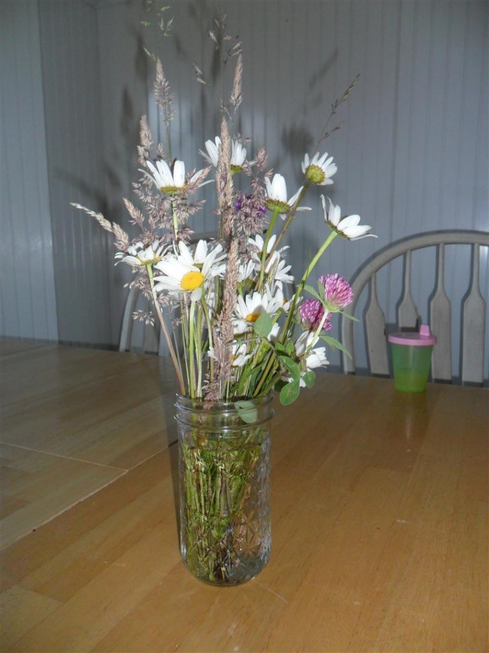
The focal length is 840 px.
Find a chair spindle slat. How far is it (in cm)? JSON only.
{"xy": [441, 324], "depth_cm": 155.0}
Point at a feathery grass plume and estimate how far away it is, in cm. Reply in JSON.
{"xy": [225, 183], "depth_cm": 60.4}
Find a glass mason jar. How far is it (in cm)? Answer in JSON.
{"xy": [225, 488], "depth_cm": 65.0}
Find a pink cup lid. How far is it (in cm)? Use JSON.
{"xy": [414, 337], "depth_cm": 119.7}
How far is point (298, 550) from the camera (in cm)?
73.6
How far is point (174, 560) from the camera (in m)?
0.72
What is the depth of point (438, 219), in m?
2.04
